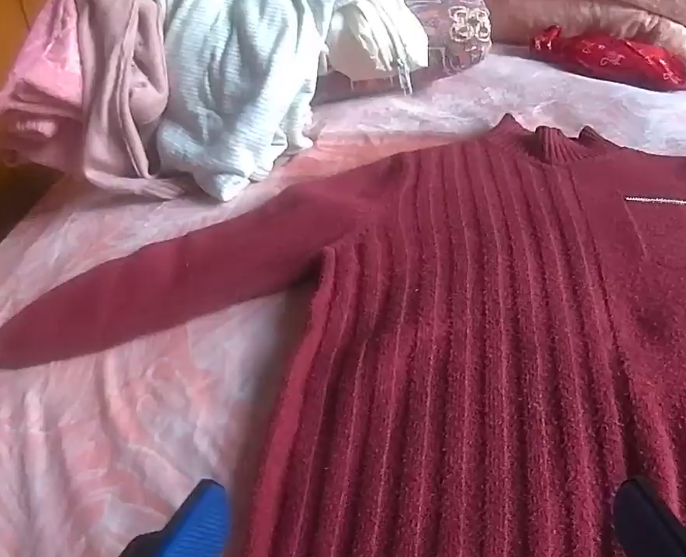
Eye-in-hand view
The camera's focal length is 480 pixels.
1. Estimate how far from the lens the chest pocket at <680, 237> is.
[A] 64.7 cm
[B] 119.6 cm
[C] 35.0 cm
[C]
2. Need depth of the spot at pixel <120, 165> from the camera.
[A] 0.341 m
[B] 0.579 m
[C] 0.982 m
[B]
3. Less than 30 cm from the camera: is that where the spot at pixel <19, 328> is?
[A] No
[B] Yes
[A]
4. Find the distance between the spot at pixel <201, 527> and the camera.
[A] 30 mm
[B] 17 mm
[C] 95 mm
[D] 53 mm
[C]
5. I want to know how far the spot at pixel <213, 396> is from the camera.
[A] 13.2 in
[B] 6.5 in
[A]
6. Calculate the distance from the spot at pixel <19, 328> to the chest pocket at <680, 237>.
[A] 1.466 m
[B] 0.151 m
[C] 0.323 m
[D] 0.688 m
[D]
